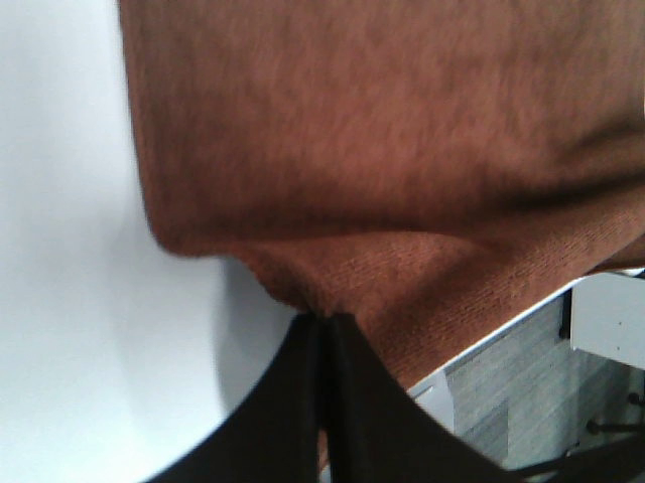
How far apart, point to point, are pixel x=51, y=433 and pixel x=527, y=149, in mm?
220 millimeters
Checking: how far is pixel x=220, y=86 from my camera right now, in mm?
142 millimeters
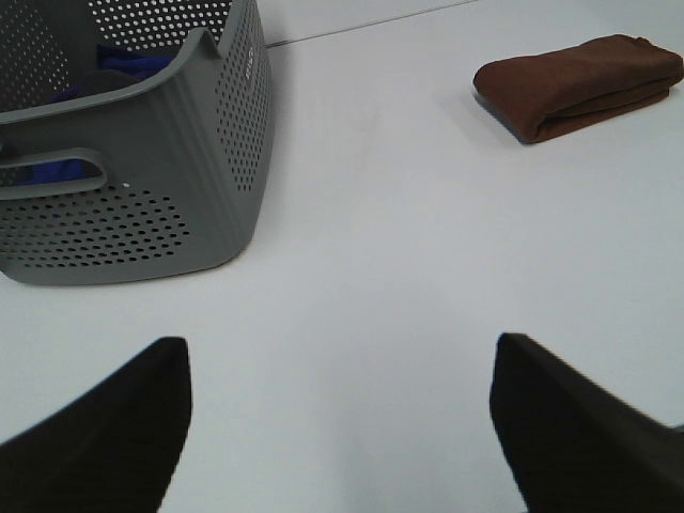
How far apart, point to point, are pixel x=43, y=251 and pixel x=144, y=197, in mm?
116 millimeters
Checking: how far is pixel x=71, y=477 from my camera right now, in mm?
69 millimeters
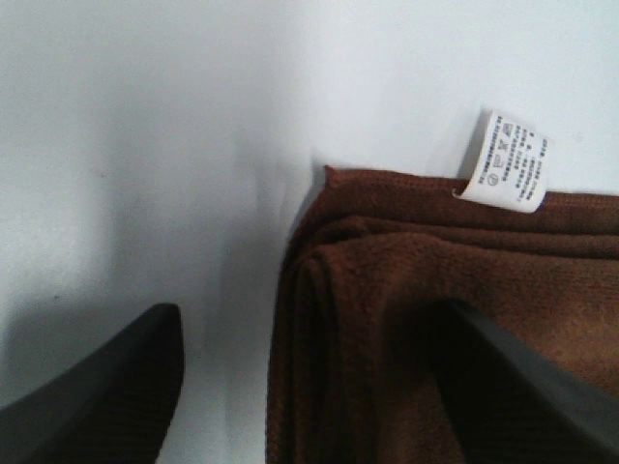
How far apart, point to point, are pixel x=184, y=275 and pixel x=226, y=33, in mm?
66 millimeters
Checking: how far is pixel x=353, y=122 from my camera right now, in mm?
143 millimeters
